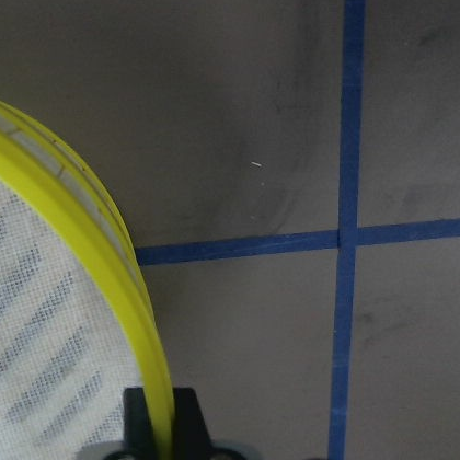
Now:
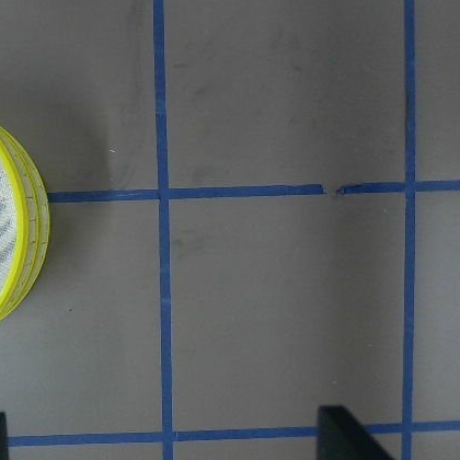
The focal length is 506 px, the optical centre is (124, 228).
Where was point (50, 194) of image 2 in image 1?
[142, 250]
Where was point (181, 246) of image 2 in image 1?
[371, 324]
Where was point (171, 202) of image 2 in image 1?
[360, 250]
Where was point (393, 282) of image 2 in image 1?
out of view
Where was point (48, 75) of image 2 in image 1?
[131, 15]
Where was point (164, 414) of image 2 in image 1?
out of view
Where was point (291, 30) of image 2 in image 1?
out of view
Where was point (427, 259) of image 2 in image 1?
out of view
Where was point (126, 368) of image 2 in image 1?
out of view
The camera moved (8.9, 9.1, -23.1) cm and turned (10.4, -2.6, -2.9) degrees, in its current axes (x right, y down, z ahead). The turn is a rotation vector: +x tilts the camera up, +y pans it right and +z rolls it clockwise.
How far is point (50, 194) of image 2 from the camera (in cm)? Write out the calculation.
In image 1: (142, 250)
Lens distortion: small
With the camera's turn undone = (142, 250) rotated by (-10.4, 2.6, 2.9) degrees = (162, 345)
Disparity in y = 345 - 194 = 151 px
Pixels from centre = 345 - 228 = 117 px
Depth = (focal length × move down - pixels from centre × move ahead) / disparity = (506 × 9.1 - 117 × (-23.1)) / 151 = (4604.6 - (-2702.7)) / 151 = 7307.3 / 151 = 48.4 cm
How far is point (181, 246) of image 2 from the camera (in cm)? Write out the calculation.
In image 1: (371, 324)
Lens distortion: small
With the camera's turn undone = (371, 324) rotated by (-10.4, 2.6, 2.9) degrees = (407, 442)
Disparity in x = 407 - 181 = 226 px
Pixels from centre = 407 - 124 = 283 px
Depth = (focal length × move right - pixels from centre × move ahead) / disparity = (506 × 8.9 - 283 × (-23.1)) / 226 = (4503.4 - (-6537.3)) / 226 = 11040.7 / 226 = 48.9 cm
